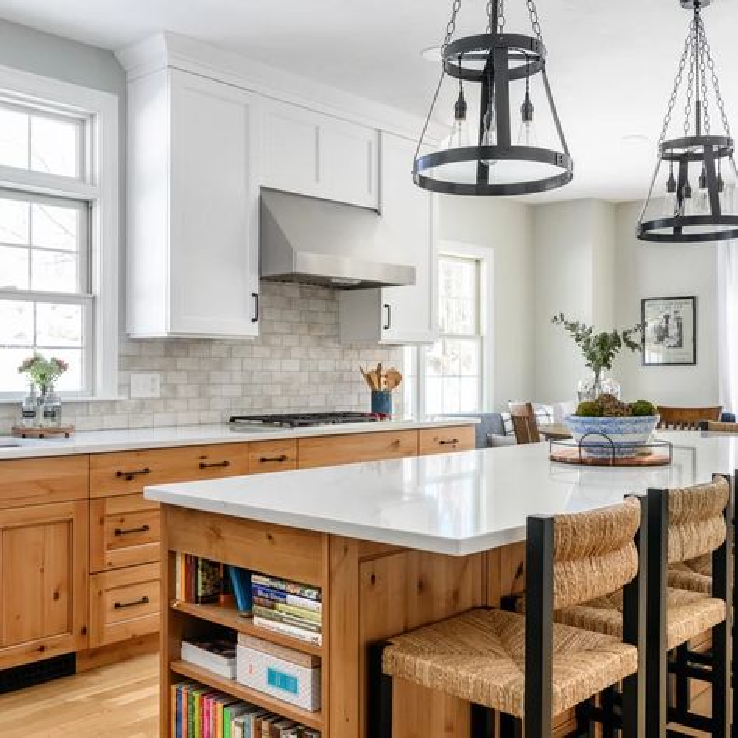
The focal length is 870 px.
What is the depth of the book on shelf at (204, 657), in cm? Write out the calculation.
Edge pixels: (180, 658), (236, 658)
Real size ≈ 13.6 cm
Size in pixels = 236 - 180 = 56 px
Distance from the camera = focal length · real size / size in pixels = 870 · 13.6 / 56 = 211.3 cm
